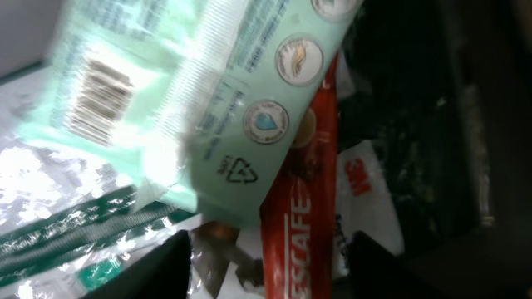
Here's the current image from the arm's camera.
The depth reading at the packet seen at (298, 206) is 92mm.
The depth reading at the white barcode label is 77mm.
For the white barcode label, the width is 14mm.
